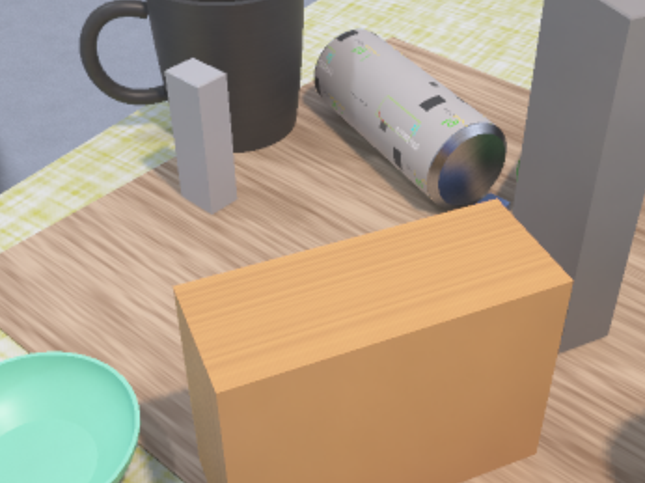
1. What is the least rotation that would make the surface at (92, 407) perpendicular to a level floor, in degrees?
55
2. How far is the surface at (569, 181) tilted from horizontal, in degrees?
90
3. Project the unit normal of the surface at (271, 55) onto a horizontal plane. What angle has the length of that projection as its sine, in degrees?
87
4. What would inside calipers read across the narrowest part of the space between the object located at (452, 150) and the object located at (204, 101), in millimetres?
81
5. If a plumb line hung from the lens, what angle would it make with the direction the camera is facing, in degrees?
50
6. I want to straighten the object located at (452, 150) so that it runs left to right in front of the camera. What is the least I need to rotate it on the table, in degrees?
61
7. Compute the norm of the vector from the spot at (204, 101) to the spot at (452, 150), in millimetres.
129
